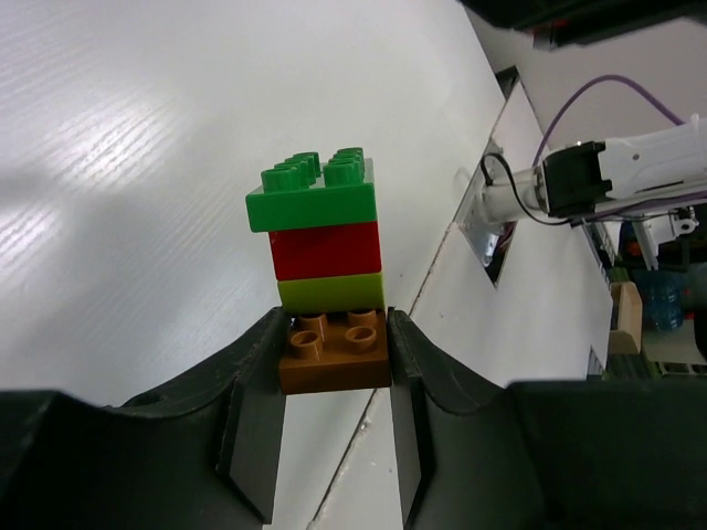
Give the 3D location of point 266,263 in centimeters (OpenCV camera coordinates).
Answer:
(-7.2, -0.2, 34.1)

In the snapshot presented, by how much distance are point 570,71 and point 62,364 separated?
833 millimetres

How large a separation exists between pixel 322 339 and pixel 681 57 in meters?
0.816

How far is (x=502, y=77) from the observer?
78.7cm

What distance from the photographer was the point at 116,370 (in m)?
0.254

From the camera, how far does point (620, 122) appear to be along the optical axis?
767mm

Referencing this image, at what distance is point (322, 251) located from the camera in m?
0.123

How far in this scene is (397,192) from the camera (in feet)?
1.570

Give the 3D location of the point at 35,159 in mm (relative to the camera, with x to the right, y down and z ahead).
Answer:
(-179, -59, 238)

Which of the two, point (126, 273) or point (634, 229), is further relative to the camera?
point (634, 229)

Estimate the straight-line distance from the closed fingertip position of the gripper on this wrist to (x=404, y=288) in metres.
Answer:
0.321

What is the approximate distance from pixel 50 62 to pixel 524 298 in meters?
0.640

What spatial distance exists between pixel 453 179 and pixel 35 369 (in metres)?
0.487

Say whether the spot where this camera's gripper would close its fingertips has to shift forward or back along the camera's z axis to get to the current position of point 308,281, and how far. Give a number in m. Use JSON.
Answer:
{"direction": "back", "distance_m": 0.020}

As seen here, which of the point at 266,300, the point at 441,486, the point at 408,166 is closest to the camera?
the point at 441,486

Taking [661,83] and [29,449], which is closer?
[29,449]

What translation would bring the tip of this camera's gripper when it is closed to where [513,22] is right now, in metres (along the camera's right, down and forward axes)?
(0.068, -0.114, 0.020)

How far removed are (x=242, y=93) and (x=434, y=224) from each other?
0.272 metres

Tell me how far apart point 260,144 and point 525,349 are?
50.8 cm

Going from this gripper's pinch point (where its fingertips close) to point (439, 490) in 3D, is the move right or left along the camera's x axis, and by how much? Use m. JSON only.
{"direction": "right", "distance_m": 0.019}

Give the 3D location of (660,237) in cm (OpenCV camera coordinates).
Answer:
(96.8, -8.8, 137.3)

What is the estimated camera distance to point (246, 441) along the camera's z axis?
0.087 meters

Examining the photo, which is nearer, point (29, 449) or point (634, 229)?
point (29, 449)

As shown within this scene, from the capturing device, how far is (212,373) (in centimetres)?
8.9

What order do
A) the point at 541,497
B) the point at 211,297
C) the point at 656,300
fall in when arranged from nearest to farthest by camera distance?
the point at 541,497
the point at 211,297
the point at 656,300

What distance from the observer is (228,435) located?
75 mm

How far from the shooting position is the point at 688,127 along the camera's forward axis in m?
0.436
